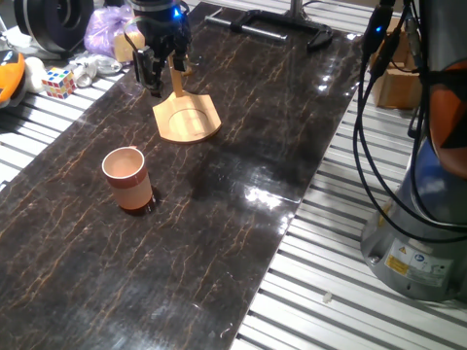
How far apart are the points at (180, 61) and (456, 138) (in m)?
0.520
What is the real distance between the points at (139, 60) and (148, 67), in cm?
1.8
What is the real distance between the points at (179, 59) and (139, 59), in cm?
13.1
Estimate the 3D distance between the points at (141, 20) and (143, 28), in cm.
1.3
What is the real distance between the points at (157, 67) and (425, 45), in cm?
42.7
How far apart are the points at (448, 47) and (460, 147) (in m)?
0.108
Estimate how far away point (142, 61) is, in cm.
72.3
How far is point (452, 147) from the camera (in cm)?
49.4
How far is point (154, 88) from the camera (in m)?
0.780
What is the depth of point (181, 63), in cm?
84.5
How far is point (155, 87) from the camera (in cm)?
78.2
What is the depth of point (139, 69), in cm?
73.7
